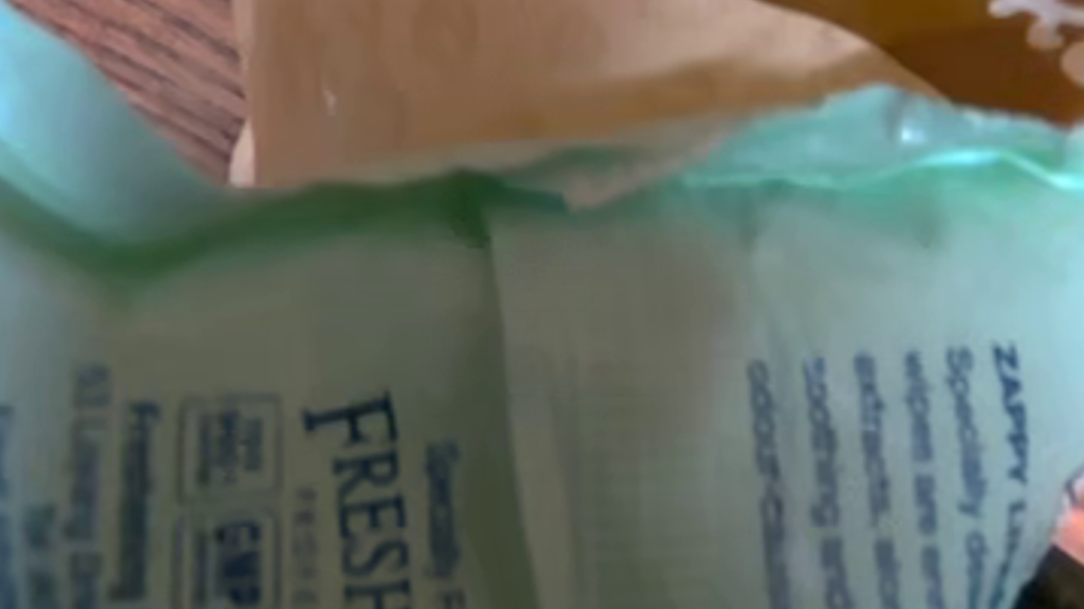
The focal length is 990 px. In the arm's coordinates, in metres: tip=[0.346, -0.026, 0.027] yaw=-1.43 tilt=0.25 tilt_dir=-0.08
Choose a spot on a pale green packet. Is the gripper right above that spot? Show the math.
Pale green packet: pixel (473, 452)
Going straight down, the gripper lands at: (592, 400)
Gap right in the image ~ -0.010 m
Gap up in the image ~ 0.026 m (measured in the arm's xy plane; from this camera angle, the point appears below the landing spot)
Image right, in the arm's axes = (cos(yaw), sin(yaw)) = (cos(-1.43), sin(-1.43)) = (0.140, -0.990)
Image up, in the arm's axes = (-sin(yaw), cos(yaw)) = (0.990, 0.140)
Move = gap right * image right + gap up * image up = -0.010 * (0.140, -0.990) + 0.026 * (0.990, 0.140) = (0.024, 0.014) m
Goal = tip + move = (0.346, -0.026) + (0.024, 0.014) = (0.370, -0.012) m
Length of the move = sqrt(0.024**2 + 0.014**2) = 0.028 m
Lined up (within 0.02 m)? 0.028 >= 0.02, so no
